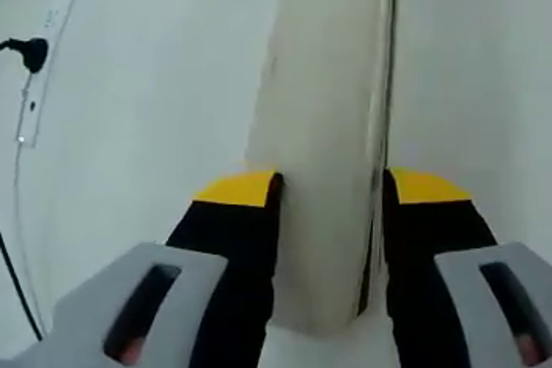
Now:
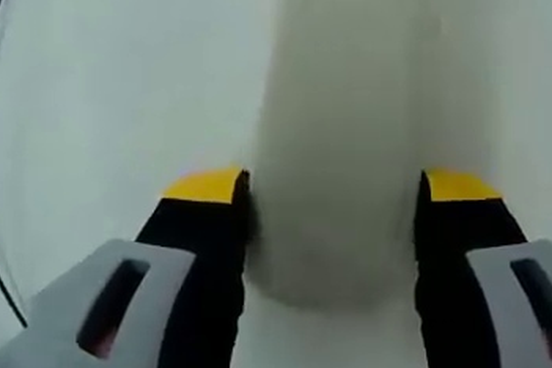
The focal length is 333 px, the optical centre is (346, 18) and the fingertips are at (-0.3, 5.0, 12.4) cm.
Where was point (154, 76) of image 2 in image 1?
[181, 124]
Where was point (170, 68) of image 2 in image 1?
[195, 118]
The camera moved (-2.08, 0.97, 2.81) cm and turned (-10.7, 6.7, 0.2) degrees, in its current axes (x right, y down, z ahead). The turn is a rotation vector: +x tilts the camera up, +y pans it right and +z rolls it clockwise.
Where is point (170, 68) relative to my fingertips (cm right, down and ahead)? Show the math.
Same point in image 1: (195, 118)
Lens distortion: too large to triangulate
Depth ≈ 14.0 cm
Right of the camera ≈ -8.3 cm
Down from the camera ≈ 2.4 cm
From the fingertips = (right, down, depth) - fingertips = (-8.3, 2.4, 14.0) - (-0.3, 5.0, 12.4) = (-8.0, -2.6, 1.6) cm
Between the fingers? no
